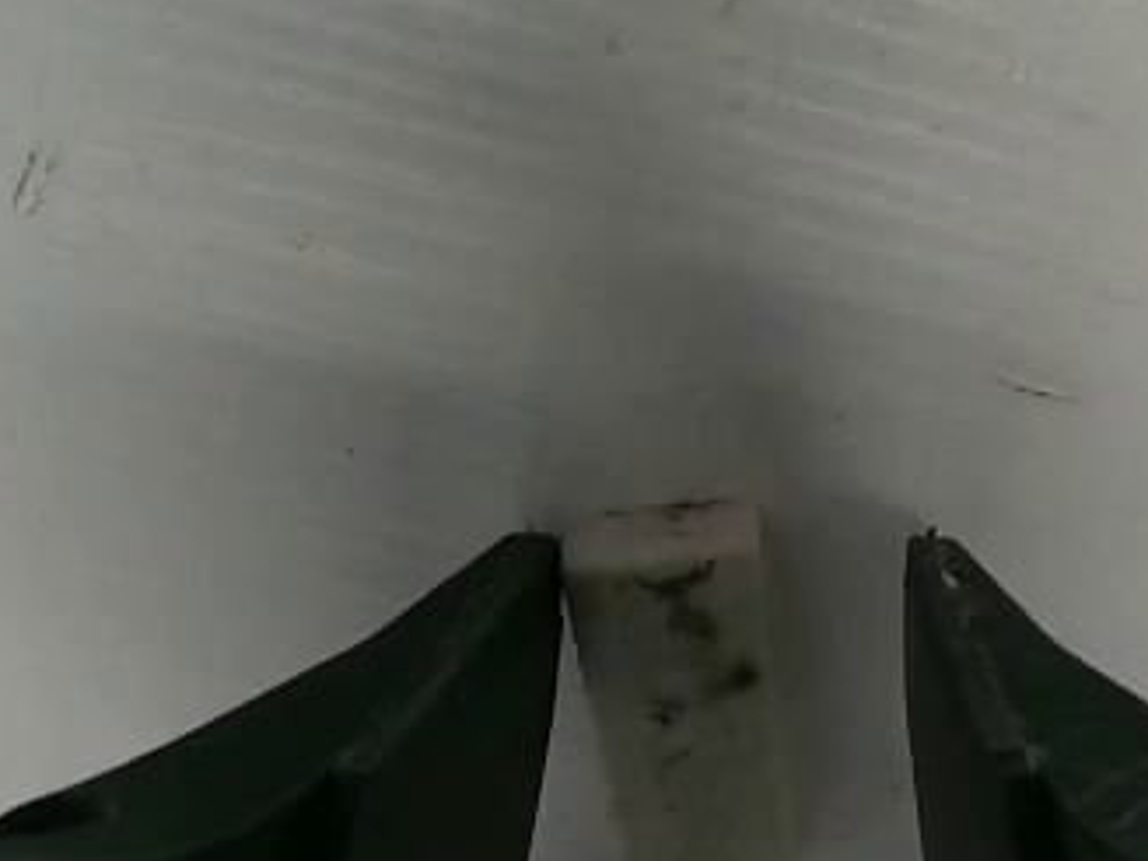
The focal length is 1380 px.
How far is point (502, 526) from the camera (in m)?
0.15
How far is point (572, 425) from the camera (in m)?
0.14
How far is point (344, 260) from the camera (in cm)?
13.6
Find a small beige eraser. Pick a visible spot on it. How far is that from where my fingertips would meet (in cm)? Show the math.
Where the fingertips would meet: at (725, 560), depth: about 14.9 cm
Small beige eraser: at (666, 582), depth: about 14.1 cm
Ahead = object depth - fingertip depth = 14.1 - 14.9 = -0.8 cm
Right of the fingertips: about -0.6 cm
Down from the fingertips: about 0.1 cm
Total distance = sqrt(ahead^2 + right^2 + down^2) = sqrt((-0.8)^2 + (-0.6)^2 + 0.1^2) = 1.0 cm
